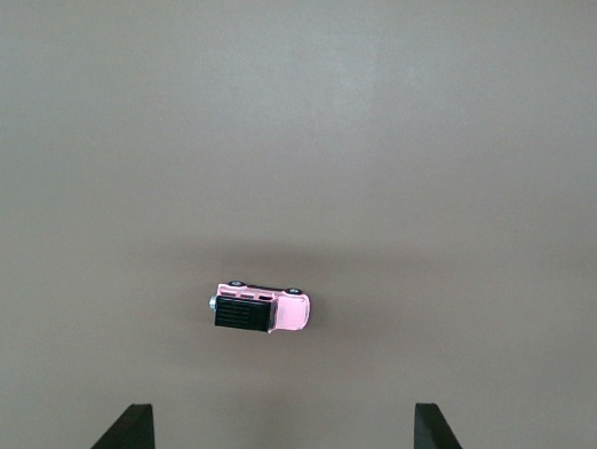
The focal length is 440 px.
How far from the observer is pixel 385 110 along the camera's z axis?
57.0cm

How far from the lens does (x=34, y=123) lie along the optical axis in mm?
597

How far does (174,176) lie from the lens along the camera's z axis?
0.600 meters

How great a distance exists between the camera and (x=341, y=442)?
0.655 m

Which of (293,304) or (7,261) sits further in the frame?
(7,261)

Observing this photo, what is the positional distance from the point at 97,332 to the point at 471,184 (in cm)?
56.5

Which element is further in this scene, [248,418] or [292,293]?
[248,418]

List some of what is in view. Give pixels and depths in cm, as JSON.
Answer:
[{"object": "toy", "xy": [262, 310], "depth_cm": 56.9}]

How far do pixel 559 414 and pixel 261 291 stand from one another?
0.479 meters

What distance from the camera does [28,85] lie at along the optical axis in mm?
589

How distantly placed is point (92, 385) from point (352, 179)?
49.0 centimetres

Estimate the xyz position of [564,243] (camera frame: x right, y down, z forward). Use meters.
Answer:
(0.362, 0.026, 0.586)

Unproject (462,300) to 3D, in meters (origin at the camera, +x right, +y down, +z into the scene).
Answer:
(0.230, 0.107, 0.608)

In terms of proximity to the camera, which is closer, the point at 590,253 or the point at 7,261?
the point at 590,253

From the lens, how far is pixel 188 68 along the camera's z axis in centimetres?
57.5

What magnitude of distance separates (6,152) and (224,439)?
20.04 inches

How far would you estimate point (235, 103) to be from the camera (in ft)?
1.900

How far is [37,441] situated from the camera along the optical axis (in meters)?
0.681
